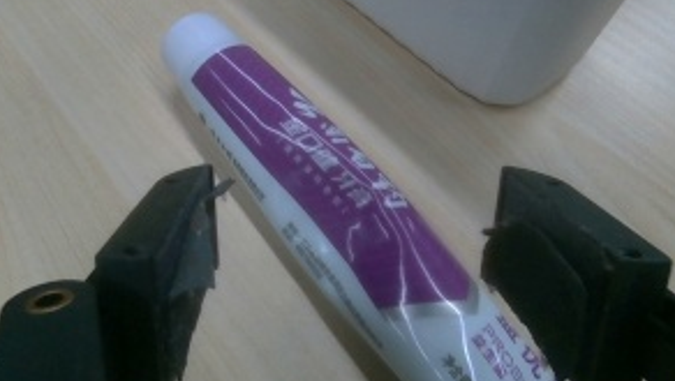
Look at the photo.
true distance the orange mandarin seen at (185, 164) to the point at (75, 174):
no orange mandarin visible
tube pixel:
(329, 202)
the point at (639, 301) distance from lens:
7.1 cm
